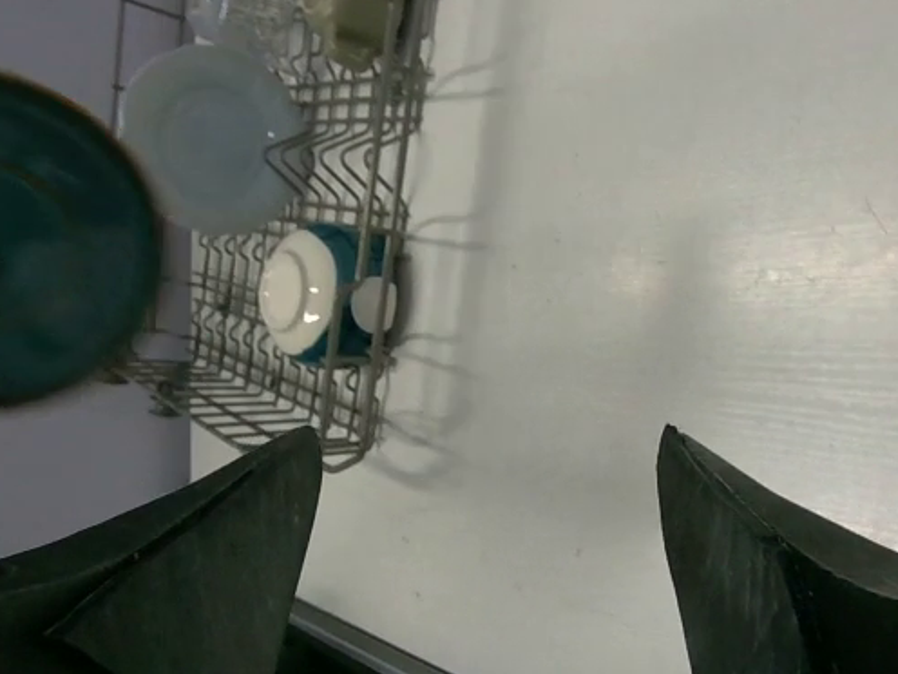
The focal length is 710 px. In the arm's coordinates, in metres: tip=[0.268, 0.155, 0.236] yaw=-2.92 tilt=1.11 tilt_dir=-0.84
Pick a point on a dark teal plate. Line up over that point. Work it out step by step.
Dark teal plate: at (28, 185)
Going straight down, the gripper lands at: (866, 407)
Gap right in the image ≈ -0.228 m
Gap up in the image ≈ 0.091 m
Image right, in the arm's axes = (cos(yaw), sin(yaw)) = (cos(-2.92), sin(-2.92)) = (-0.976, -0.220)
Image up, in the arm's axes = (-sin(yaw), cos(yaw)) = (0.220, -0.976)
Move = gap right × image right + gap up × image up = -0.228 × (-0.976, -0.220) + 0.091 × (0.220, -0.976) = (0.243, -0.039) m
New position = tip + move = (0.268, 0.155) + (0.243, -0.039) = (0.511, 0.116) m
Length of the move = √(0.243² + (-0.039)²) = 0.246 m
Lined up before the move (within 0.02 m)? 0.246 ≥ 0.02, so no
